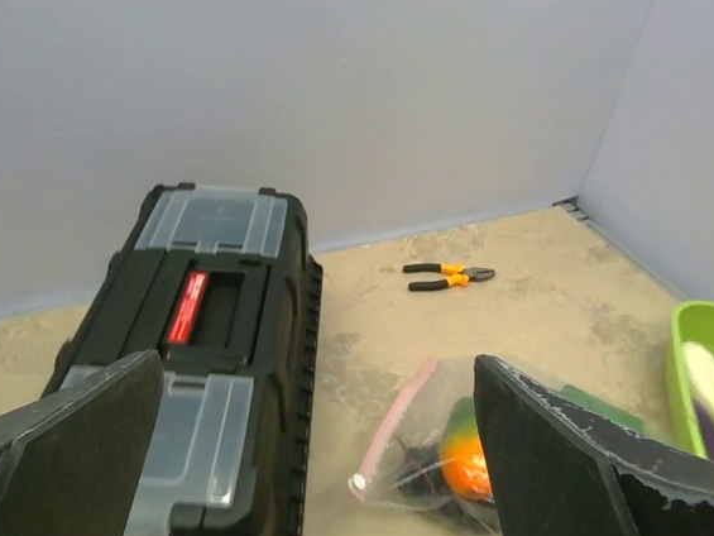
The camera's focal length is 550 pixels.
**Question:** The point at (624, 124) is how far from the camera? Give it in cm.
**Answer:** approx. 96.5 cm

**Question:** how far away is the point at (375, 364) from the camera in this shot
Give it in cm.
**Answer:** approx. 70.7 cm

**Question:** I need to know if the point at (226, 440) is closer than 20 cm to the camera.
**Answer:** no

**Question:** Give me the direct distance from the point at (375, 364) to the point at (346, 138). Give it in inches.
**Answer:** approx. 12.9 in

